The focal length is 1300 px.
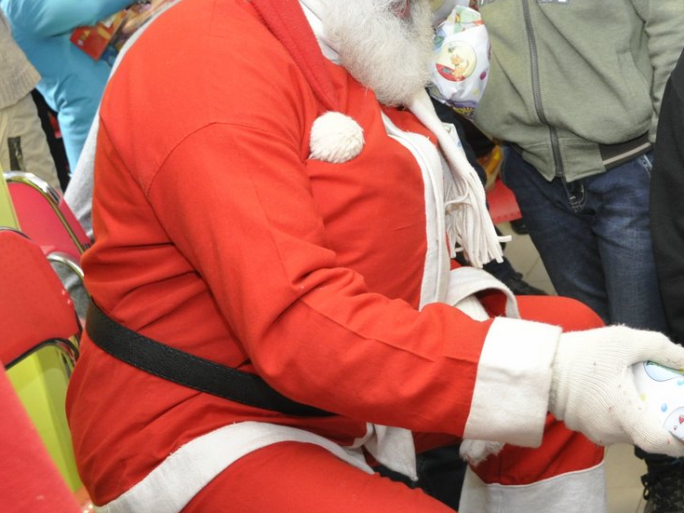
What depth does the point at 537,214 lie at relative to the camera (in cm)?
372

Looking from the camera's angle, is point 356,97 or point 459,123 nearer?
point 356,97

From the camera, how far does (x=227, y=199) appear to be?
2212mm

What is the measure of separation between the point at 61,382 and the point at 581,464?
1.31 metres

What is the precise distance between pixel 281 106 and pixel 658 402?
33.2 inches

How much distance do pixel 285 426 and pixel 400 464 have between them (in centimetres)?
26

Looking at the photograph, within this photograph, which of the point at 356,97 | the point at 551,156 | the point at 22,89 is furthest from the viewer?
the point at 22,89

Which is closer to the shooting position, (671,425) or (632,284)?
(671,425)

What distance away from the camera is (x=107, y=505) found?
8.08 feet

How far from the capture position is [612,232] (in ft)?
11.6

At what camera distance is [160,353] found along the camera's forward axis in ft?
7.99

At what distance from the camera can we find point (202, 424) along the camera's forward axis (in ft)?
7.90

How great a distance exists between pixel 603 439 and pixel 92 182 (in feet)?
4.53

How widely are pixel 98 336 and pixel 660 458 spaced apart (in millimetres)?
1534

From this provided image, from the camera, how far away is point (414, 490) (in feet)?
7.82

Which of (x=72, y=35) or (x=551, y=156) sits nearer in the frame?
(x=551, y=156)

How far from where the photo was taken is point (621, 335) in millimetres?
2164

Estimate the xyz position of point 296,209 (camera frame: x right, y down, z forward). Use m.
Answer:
(-0.08, -0.08, 2.24)

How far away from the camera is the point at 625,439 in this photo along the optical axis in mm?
2193

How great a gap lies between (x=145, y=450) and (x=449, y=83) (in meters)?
1.21

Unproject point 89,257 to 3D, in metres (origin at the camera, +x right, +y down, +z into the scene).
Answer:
(-0.47, 0.00, 2.53)

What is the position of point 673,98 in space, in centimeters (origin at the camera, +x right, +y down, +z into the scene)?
(72, -35, 279)

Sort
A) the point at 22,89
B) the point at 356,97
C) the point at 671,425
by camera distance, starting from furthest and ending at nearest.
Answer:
the point at 22,89
the point at 356,97
the point at 671,425
